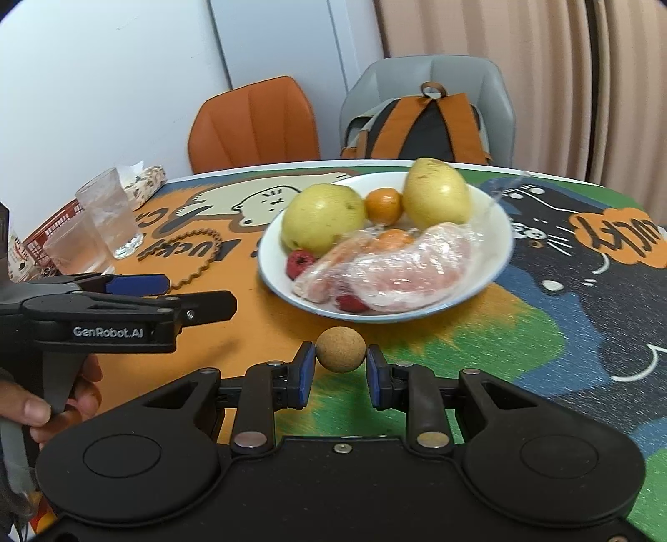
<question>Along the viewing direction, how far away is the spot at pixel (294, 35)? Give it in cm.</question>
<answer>84.4 cm.</answer>
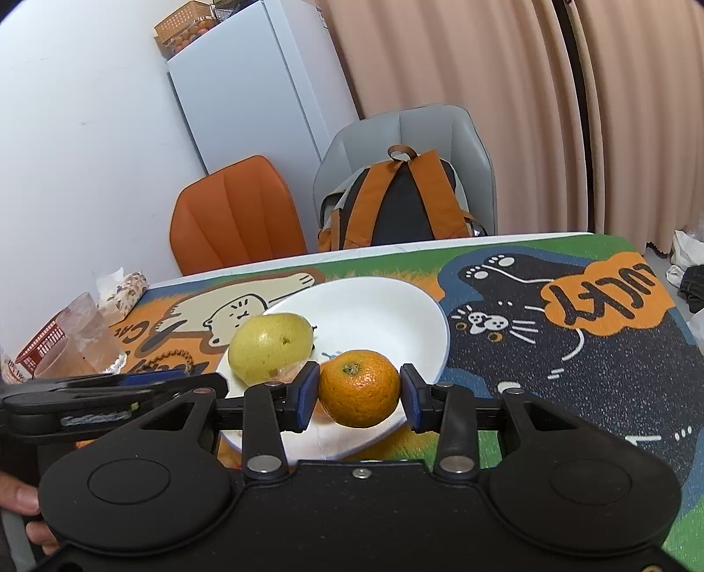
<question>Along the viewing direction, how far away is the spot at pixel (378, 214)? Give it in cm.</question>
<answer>68.5 cm.</answer>
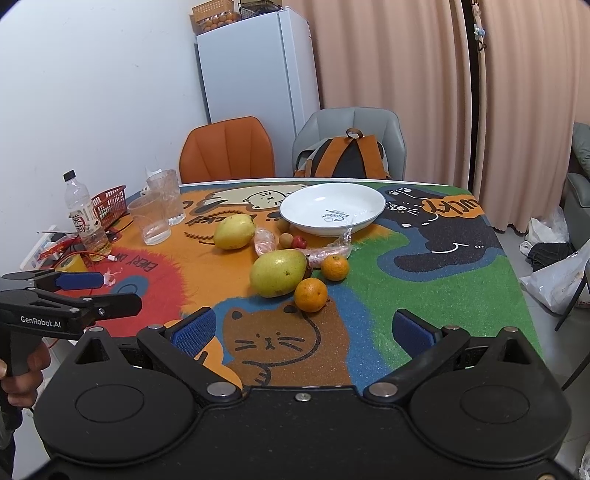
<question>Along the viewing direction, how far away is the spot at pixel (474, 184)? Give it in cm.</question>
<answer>154.2 cm.</answer>
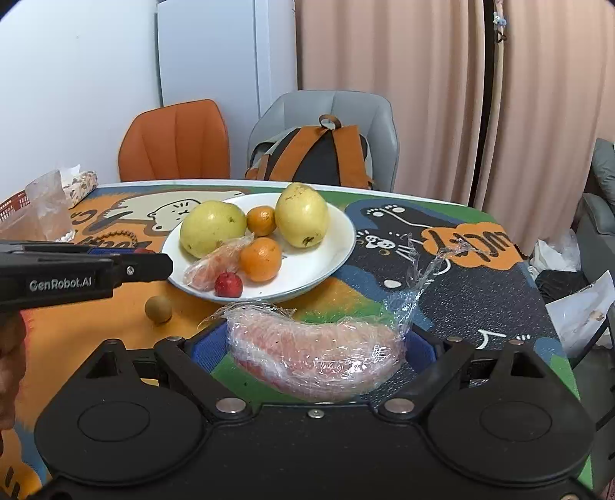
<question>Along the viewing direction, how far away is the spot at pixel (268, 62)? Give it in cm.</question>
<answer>90.9 cm.</answer>
